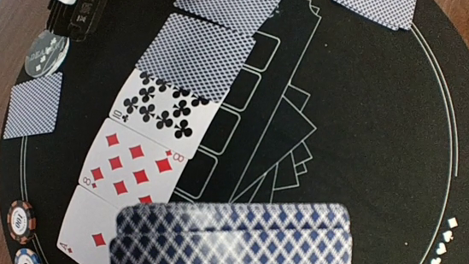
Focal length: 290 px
The breadth of the card located at column 129, row 170 is about 5.9 cm.
The distance from the camera to the card located at column 129, row 170 is 21.4 cm.
